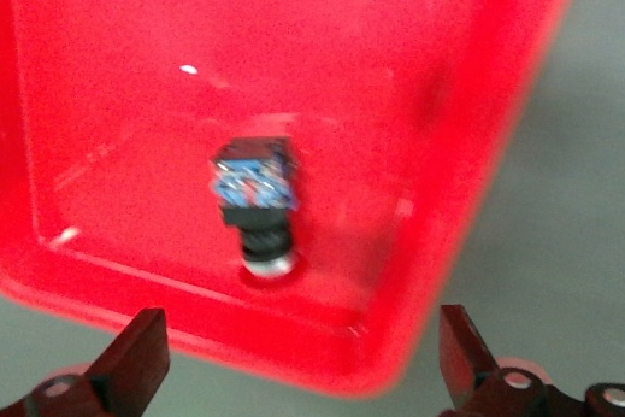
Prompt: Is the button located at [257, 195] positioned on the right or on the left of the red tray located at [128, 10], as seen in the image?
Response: right

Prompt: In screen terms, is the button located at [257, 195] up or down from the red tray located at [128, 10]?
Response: down

